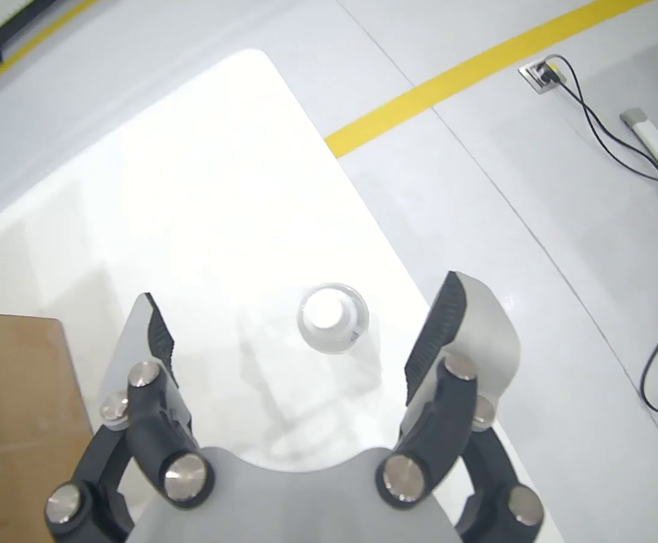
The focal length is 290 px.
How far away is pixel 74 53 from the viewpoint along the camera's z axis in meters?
1.238

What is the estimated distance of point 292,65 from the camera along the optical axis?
1.076 metres

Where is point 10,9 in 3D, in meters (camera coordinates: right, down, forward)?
(-1.648, -1.381, 1.213)

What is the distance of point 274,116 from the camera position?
0.297 meters

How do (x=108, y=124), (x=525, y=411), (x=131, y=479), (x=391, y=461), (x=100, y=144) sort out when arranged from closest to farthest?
(x=391, y=461) → (x=131, y=479) → (x=100, y=144) → (x=525, y=411) → (x=108, y=124)

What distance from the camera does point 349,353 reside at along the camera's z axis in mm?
250

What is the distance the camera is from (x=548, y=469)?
2.422 ft

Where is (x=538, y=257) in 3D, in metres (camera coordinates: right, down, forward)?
(0.578, -0.029, 0.844)

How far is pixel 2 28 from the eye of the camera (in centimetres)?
126.3

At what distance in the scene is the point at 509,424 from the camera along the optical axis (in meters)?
0.759

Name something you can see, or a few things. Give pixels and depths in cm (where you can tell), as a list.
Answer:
- bench (202, 188): 29.1 cm
- small clear bottle (334, 319)

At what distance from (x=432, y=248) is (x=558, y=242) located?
0.354 metres

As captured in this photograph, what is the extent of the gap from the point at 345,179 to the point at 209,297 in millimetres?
170

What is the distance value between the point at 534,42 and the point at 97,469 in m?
1.476

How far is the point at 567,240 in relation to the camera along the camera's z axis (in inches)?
33.49

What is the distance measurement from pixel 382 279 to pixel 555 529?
22.4 centimetres

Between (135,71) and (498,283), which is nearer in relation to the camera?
(498,283)

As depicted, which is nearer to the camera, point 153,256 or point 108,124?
point 153,256
